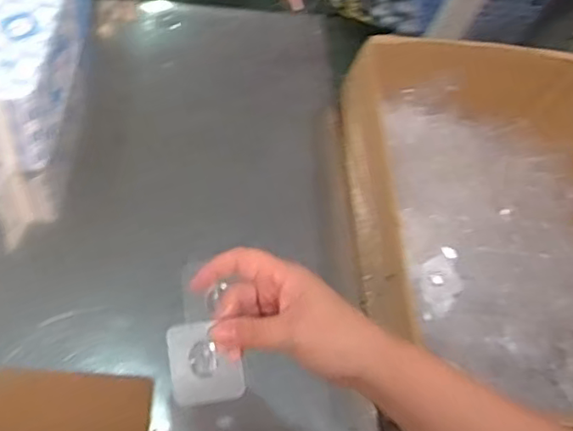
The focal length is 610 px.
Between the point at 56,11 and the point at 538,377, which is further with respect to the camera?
the point at 538,377

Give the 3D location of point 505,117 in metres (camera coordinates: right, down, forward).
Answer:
(0.344, -0.163, 1.064)

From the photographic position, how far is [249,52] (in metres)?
0.98

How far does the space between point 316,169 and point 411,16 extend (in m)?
1.03

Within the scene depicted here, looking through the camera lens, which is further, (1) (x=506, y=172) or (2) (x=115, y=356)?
(1) (x=506, y=172)

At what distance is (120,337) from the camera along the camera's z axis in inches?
30.50

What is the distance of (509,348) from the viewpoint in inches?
36.37

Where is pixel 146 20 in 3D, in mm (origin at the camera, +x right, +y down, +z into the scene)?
(-224, -310, 922)

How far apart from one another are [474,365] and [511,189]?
314 mm

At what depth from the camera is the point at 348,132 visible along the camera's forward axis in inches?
37.80

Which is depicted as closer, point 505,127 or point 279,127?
point 279,127

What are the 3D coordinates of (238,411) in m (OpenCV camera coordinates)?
(-0.061, 0.226, 0.718)

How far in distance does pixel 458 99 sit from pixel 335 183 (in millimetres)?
283

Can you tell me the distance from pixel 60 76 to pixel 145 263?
30.1 cm

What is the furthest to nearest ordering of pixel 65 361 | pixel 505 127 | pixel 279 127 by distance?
pixel 505 127
pixel 279 127
pixel 65 361

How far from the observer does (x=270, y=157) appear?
0.95m

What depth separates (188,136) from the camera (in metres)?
0.93

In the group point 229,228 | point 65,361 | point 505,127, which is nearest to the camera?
point 65,361

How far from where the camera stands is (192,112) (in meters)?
0.93

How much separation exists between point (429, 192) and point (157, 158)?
41.4 centimetres

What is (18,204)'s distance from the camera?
2.798ft

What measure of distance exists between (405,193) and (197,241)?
0.32m

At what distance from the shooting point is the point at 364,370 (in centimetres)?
45.0
